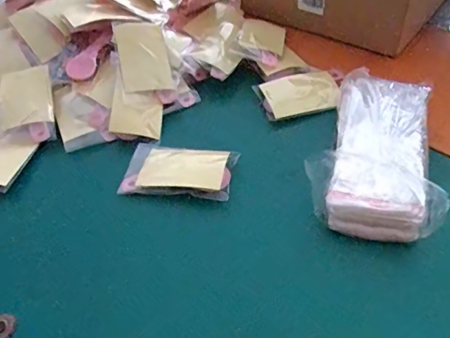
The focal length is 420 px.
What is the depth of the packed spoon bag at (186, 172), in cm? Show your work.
Opposite edges: (127, 168), (230, 175)
Actual size ~ 11.1 cm
Size in pixels = sqrt((230 - 127)**2 + (175 - 168)**2) = 103 px
Distance from the camera = focal length * actual size / size in pixels = 420 * 11.1 / 103 = 45.3 cm
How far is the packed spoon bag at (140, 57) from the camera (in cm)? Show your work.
Opposite edges: (136, 22), (150, 90)
Actual size ~ 8.5 cm
Size in pixels = sqrt((150 - 136)**2 + (90 - 22)**2) = 69 px
Distance from the camera = focal length * actual size / size in pixels = 420 * 8.5 / 69 = 51.7 cm
